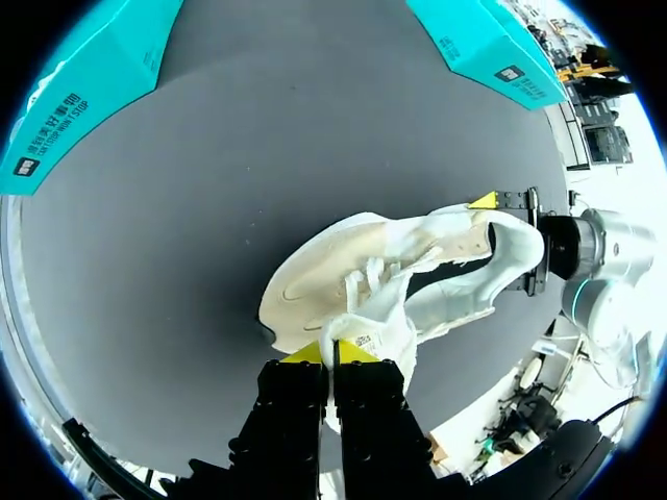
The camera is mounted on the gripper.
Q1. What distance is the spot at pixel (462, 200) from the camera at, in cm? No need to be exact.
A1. 25

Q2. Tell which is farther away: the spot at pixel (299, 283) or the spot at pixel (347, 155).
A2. spot at pixel (347, 155)

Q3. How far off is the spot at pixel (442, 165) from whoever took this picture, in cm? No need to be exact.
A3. 24

